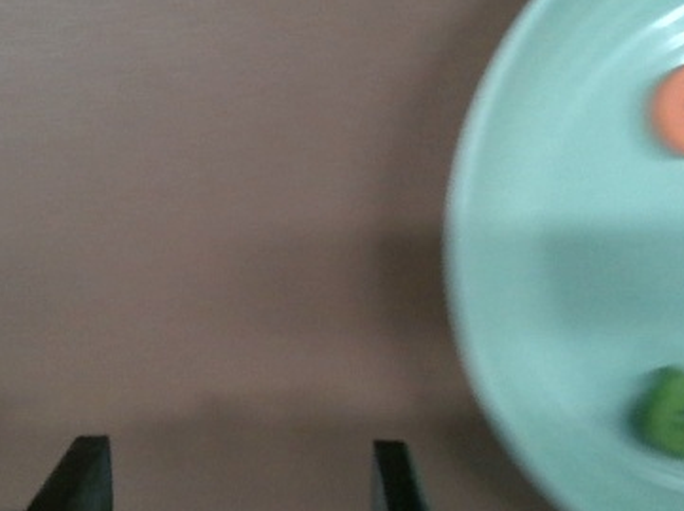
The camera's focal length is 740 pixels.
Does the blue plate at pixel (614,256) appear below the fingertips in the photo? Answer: No.
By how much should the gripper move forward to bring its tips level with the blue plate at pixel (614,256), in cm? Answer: That'd be 4.8 cm.
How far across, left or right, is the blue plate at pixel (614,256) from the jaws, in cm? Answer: It's 10.3 cm right.
